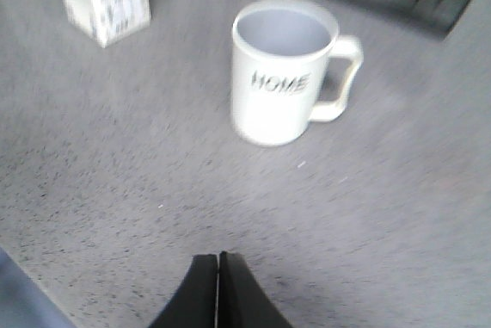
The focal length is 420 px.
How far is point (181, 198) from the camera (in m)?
0.363
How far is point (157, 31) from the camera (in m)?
0.504
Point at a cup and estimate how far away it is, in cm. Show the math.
Pixel: (286, 38)
Opposite edges: (232, 71), (356, 72)
Size in the image = √((356 − 232)² + (72 − 71)²) = 124 px
Physical size ≈ 11.3 cm
Depth = focal length × physical size / size in the image = 420 × 11.3 / 124 = 38.3 cm
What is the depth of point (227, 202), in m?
0.361
